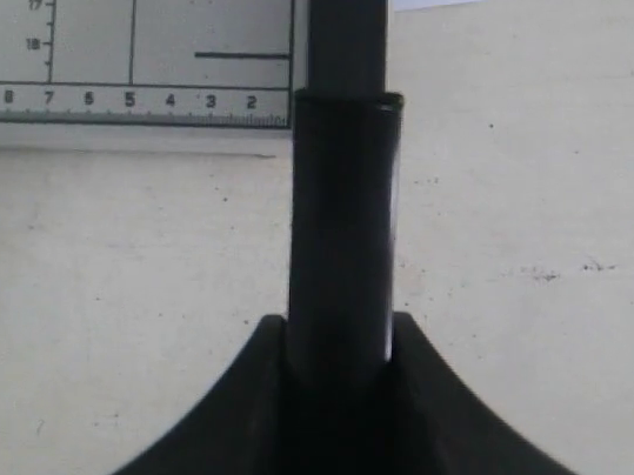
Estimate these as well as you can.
From this vantage point, how far off is point x=465, y=91? Tell me briefly.
17.2 centimeters or so.
How far off is point x=589, y=201 from whoever took this picture? Tell me briefly.
Roughly 17.0 centimeters from the viewpoint.
Is point x=593, y=319 out past 7.8 centimeters from the camera?
yes
What distance is there between point x=465, y=91 and point x=486, y=327? Tell me briefly.
About 7.1 centimeters apart.
What's the length of the vector from point x=569, y=213 to point x=589, y=201? Tell me briefly.
Straight line: 0.7 centimeters.
Depth to point x=486, y=327, please. Tell me briefly.
Roughly 17.3 centimeters from the viewpoint.
How far would I have to move to get from point x=506, y=1 to point x=593, y=319 in a straight line? Tell me briefly.
Roughly 9.8 centimeters in a straight line.
Distance of point x=569, y=213 from the lens? Tell me briefly.
17.0 centimeters.
